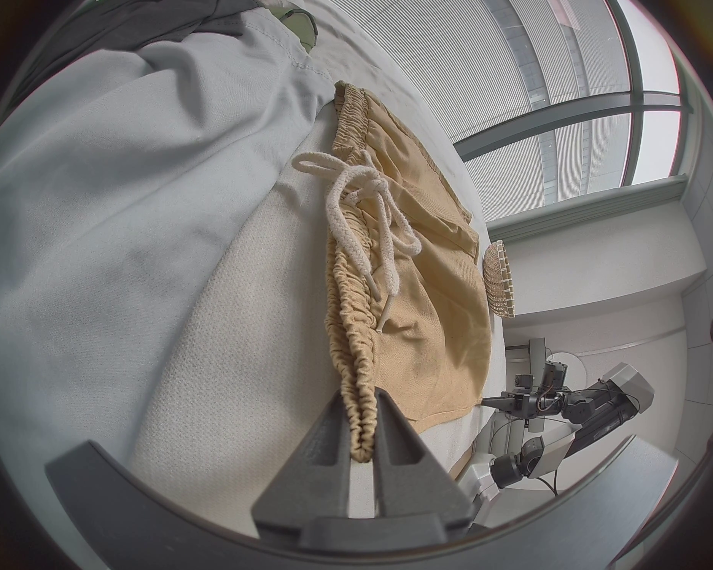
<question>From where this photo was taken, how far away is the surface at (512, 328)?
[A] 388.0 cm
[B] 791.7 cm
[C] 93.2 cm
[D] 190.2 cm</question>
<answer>D</answer>
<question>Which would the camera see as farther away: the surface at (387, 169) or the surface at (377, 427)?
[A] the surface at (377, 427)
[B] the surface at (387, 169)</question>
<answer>B</answer>
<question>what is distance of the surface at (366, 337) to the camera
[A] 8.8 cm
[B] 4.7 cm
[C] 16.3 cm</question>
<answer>A</answer>
